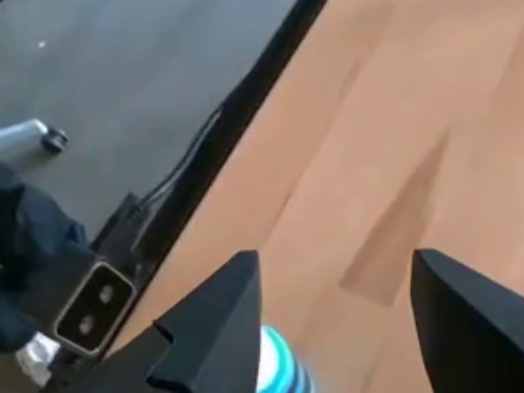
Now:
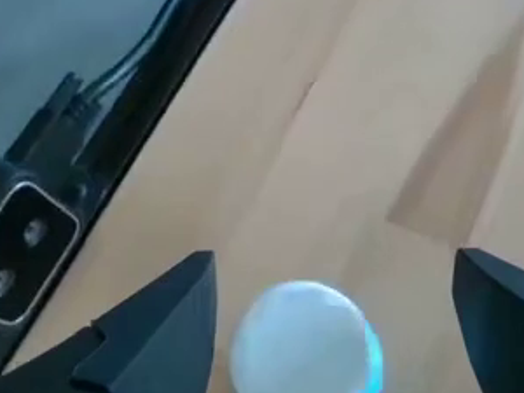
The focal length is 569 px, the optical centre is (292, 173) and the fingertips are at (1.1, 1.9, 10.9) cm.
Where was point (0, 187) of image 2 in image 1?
[87, 265]
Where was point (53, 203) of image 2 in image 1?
[118, 276]
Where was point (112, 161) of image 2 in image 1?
[157, 250]
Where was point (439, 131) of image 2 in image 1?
[379, 223]
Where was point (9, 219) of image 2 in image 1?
[91, 285]
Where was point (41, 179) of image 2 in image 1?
[111, 260]
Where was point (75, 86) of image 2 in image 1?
[134, 200]
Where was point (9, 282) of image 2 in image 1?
[90, 324]
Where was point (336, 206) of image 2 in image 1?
[304, 277]
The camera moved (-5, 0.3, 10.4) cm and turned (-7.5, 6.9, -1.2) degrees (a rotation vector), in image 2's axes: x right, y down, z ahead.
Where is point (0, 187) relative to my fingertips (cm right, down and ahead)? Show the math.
In image 1: (87, 265)
Lens distortion: small
Corrected for the turn = (87, 265) rotated by (7.5, -6.9, 1.2) degrees = (8, 187)
Disparity in x = 8 - 0 = 8 px, too small to triangulate
Estimated depth ≈ 17.1 cm
Right of the camera = (x - centre x) · depth / focal length = (0 - 292) · 17.1 / 569 = -8.8 cm
Down from the camera = (y - centre y) · depth / focal length = (187 - 173) · 17.1 / 569 = 0.4 cm
From the fingertips = (right, down, depth) - fingertips = (-8.8, 0.4, 17.1) - (1.1, 1.9, 10.9) = (-9.9, -1.5, 6.2) cm
Is that point where the fingertips would close? no
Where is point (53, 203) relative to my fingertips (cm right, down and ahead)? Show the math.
In image 1: (118, 276)
Lens distortion: small, but there's too little parallax to triangulate reliably
Estimated depth ≈ 18.9 cm
Right of the camera = (x - centre x) · depth / focal length = (53 - 292) · 18.9 / 569 = -7.9 cm
Down from the camera = (y - centre y) · depth / focal length = (203 - 173) · 18.9 / 569 = 1.0 cm
From the fingertips = (right, down, depth) - fingertips = (-7.9, 1.0, 18.9) - (1.1, 1.9, 10.9) = (-9.0, -0.9, 8.0) cm
Is that point where the fingertips would close? no
